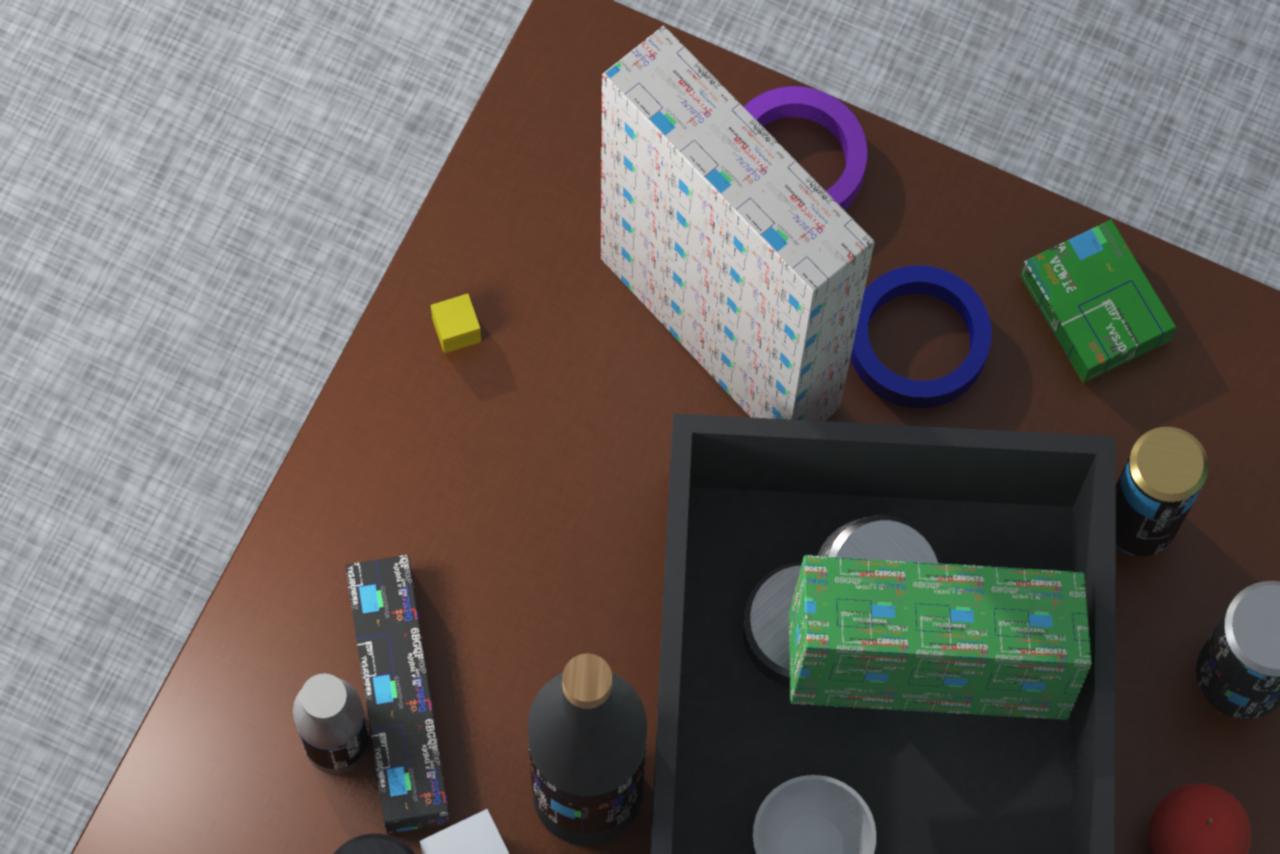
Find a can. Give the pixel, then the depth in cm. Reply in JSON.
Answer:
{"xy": [1157, 490], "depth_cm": 226.2}

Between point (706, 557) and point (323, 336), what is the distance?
0.95 meters

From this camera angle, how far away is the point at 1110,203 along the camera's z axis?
330.3 centimetres

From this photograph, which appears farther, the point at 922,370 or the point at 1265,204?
the point at 1265,204

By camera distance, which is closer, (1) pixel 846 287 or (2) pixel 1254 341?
(1) pixel 846 287

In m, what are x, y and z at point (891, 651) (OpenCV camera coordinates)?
(0.163, 0.146, 2.191)

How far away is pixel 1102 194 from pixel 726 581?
106.6 centimetres

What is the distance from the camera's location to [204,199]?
329.1 cm

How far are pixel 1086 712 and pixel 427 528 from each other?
18.91 inches

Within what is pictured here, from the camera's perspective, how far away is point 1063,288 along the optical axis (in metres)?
2.42

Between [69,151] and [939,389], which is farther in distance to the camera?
[69,151]

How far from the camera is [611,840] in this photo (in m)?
2.31

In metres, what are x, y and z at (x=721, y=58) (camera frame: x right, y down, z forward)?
(0.061, -0.274, 2.511)

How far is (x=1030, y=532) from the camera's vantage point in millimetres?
2389

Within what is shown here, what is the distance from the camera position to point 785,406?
2329mm

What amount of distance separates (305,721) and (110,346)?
3.534 ft

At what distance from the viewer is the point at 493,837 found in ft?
7.36

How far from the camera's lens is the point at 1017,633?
2.21 metres
